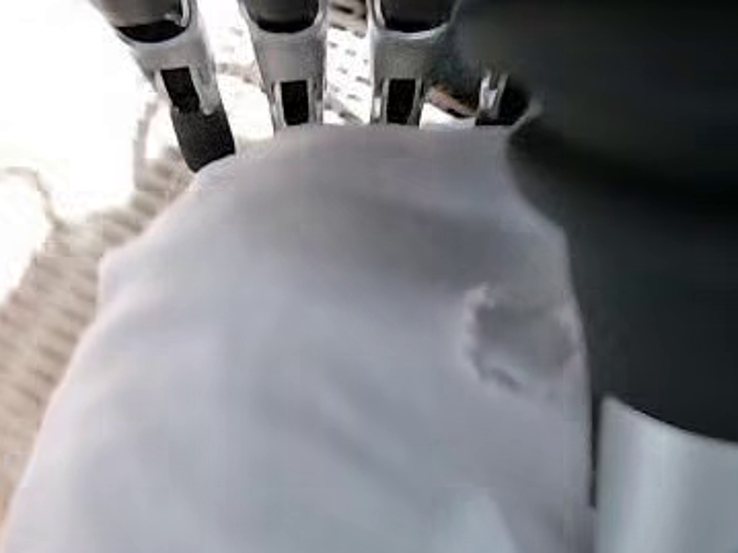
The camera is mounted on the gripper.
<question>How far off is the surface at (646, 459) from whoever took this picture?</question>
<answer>Roughly 69mm.</answer>
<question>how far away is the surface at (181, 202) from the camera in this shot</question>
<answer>About 140mm from the camera.</answer>
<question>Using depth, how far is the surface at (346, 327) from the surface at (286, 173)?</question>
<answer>Roughly 38mm.</answer>
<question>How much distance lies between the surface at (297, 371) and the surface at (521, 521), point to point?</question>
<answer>Just about 45mm.</answer>
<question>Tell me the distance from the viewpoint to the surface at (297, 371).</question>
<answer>Close to 112mm.</answer>
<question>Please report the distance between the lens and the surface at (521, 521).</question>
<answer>Depth: 102mm.</answer>
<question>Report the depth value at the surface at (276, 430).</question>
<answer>Somewhere near 108mm.</answer>
